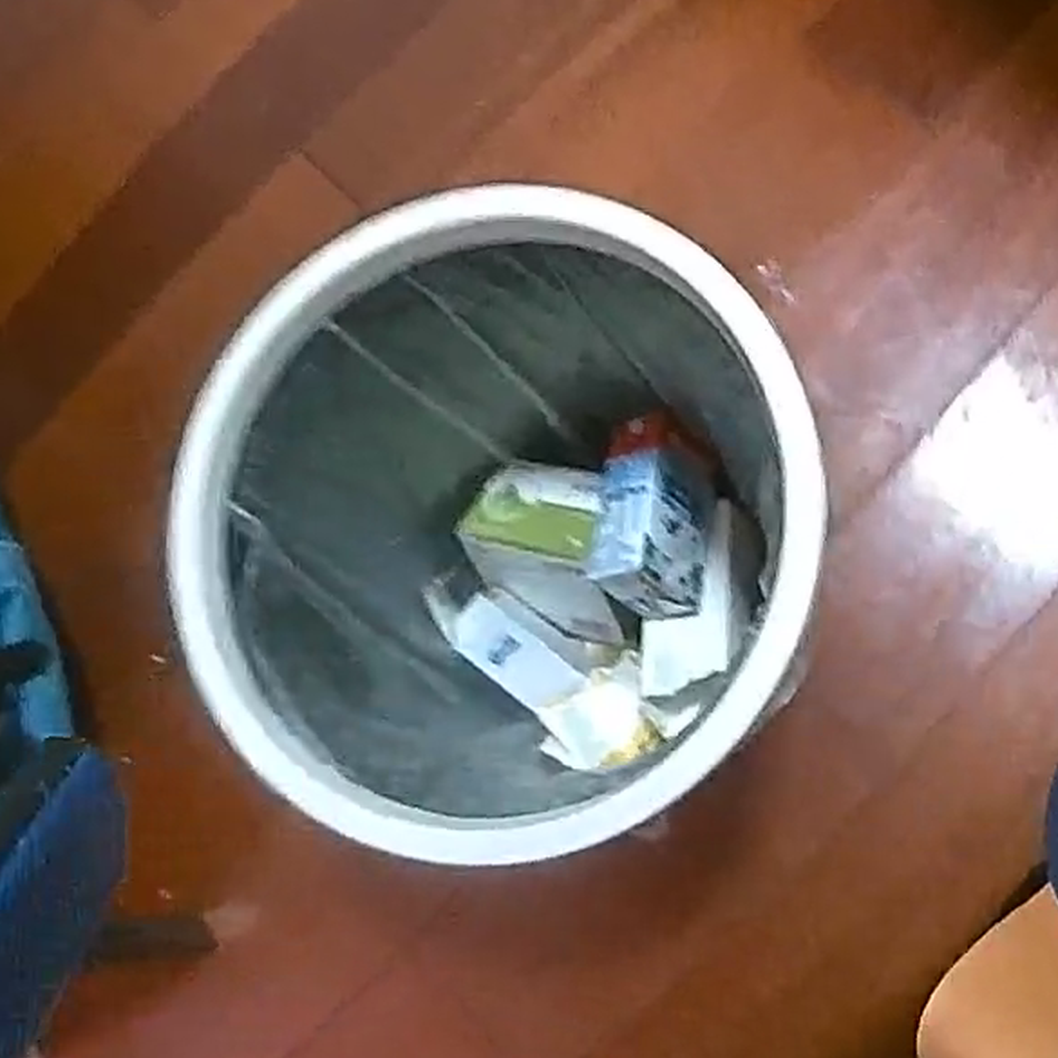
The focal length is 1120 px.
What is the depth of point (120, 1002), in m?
0.66
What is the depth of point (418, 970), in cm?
62.0
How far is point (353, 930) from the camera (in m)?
0.64
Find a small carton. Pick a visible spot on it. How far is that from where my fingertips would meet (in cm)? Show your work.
Where the fingertips would meet: pixel (592, 741), depth ≈ 12.9 cm
Small carton: pixel (657, 480), depth ≈ 52.9 cm
Ahead = object depth - fingertip depth = 52.9 - 12.9 = 40.0 cm
Right of the fingertips ≈ 3.4 cm
Down from the fingertips ≈ -1.4 cm
Total distance = √(ahead² + right² + down²) = √(40.0² + 3.4² + (-1.4)²) = 40.2 cm
